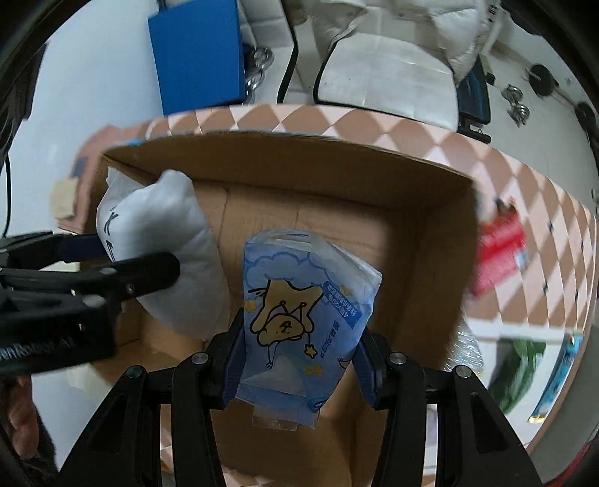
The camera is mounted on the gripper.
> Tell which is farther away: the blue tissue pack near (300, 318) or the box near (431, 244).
box
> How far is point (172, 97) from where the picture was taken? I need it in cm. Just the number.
54.1
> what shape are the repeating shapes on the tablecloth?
they're diamond shaped.
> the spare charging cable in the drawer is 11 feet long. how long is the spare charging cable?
11 feet
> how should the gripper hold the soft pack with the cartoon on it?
squeeze it gently from both sides so the soft wrapper doesn't get crushed or torn.
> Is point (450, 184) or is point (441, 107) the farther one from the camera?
point (441, 107)
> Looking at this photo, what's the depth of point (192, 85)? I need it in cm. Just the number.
51.5
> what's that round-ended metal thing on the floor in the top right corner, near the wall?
a barbell or dumbbell with dark weights
